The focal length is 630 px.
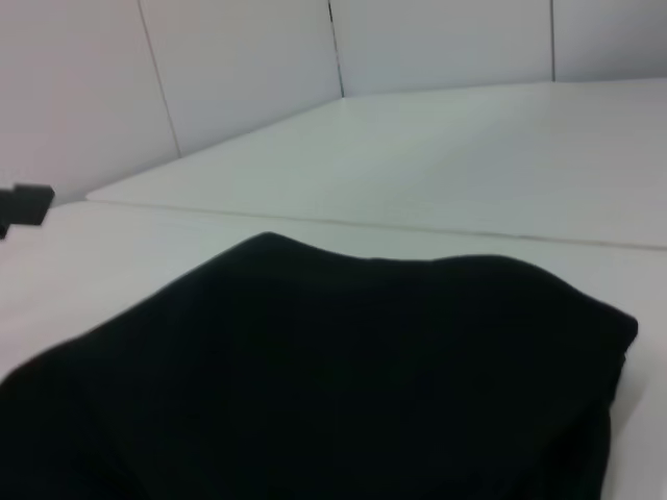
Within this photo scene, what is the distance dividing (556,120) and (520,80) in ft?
0.89

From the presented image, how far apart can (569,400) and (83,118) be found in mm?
751

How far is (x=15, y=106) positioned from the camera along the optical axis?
0.76 metres

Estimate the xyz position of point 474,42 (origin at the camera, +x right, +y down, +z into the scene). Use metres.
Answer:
(0.219, -0.338, 1.026)

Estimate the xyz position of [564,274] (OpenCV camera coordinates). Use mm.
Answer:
(135, 14, 380)

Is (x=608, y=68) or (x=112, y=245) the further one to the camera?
(x=608, y=68)

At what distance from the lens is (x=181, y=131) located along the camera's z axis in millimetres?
958

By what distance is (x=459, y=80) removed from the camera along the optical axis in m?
1.07

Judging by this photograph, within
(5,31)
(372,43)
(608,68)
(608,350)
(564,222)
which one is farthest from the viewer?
(372,43)

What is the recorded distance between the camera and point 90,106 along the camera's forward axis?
2.744 feet

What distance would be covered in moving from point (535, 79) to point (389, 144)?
339 millimetres

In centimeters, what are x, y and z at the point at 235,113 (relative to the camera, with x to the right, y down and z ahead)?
(-17.0, -22.6, 103.2)

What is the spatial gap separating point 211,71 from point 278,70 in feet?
0.48

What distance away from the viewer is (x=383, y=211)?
555mm

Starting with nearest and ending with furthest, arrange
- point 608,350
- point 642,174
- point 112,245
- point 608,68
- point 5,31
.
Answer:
1. point 608,350
2. point 642,174
3. point 112,245
4. point 5,31
5. point 608,68

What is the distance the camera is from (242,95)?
103.8cm

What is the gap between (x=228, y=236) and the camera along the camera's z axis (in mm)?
562

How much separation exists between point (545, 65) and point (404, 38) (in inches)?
9.86

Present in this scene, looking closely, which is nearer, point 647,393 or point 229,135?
point 647,393

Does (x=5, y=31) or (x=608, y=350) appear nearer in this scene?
(x=608, y=350)

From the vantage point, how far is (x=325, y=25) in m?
1.16

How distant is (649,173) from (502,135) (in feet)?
0.75

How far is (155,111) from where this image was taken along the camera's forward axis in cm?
91.8
